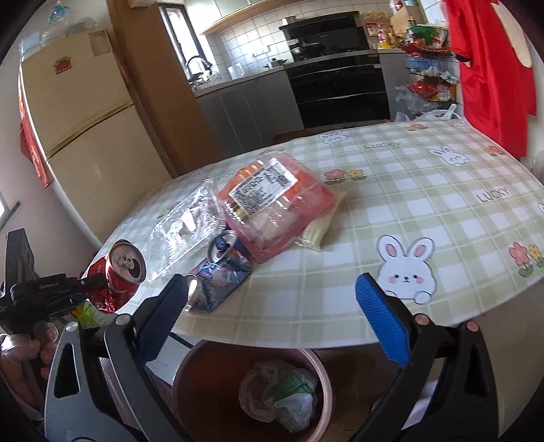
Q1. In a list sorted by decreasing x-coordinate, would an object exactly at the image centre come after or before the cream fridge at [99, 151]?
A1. before

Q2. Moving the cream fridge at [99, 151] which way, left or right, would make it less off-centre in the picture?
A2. right

